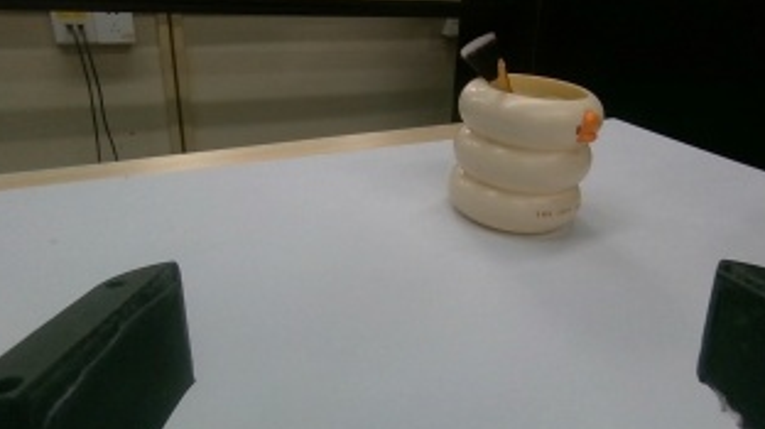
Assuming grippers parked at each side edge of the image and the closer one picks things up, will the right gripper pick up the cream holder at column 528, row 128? Yes
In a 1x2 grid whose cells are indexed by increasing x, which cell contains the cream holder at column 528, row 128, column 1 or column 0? Column 1
